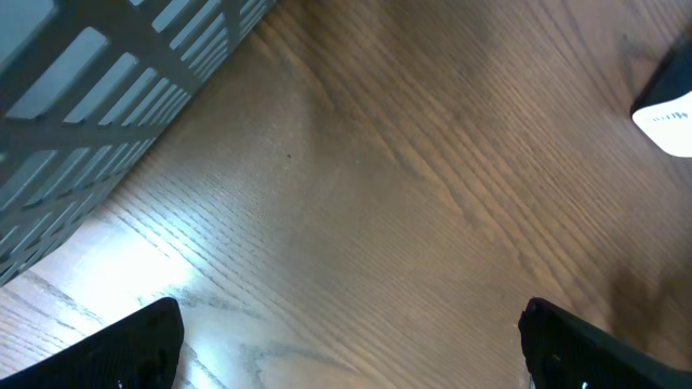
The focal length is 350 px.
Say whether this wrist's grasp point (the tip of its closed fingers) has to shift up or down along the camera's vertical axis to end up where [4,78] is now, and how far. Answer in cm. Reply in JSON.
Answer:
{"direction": "up", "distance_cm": 6.0}

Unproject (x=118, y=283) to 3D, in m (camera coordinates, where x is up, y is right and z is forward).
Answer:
(-0.071, -0.185, 0.280)

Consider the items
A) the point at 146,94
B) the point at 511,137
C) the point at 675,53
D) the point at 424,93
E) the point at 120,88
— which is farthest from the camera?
the point at 675,53

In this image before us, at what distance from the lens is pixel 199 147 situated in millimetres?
281

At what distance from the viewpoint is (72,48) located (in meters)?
0.090

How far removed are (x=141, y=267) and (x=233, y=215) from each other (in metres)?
0.083

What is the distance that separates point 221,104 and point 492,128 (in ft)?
0.817

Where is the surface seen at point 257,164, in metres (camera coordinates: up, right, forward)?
(0.026, -0.076, 0.293)

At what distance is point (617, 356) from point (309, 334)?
0.290m

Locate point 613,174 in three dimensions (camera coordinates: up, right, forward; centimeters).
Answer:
(2.3, 29.1, 38.2)

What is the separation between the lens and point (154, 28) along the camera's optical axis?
0.121m

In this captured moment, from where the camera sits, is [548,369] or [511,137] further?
[511,137]

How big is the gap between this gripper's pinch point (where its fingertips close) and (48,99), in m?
0.103

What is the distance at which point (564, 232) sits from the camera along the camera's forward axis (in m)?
0.376

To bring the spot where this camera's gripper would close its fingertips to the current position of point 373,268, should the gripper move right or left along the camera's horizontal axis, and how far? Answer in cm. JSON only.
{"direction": "right", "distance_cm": 2.4}

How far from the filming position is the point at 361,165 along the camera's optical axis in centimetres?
31.4

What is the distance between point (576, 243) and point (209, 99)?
0.397 metres

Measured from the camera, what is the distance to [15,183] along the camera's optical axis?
0.115 metres

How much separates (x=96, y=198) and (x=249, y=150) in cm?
11.1

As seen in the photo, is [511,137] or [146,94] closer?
[146,94]

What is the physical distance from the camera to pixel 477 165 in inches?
13.41

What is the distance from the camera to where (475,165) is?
340 mm

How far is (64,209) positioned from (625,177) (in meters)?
0.503

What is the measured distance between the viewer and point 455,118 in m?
0.329

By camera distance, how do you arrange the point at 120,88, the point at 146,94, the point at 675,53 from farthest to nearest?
1. the point at 675,53
2. the point at 146,94
3. the point at 120,88

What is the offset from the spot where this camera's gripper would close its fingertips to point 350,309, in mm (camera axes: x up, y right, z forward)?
(-73, 3, 234)

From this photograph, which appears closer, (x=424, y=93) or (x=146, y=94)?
(x=146, y=94)
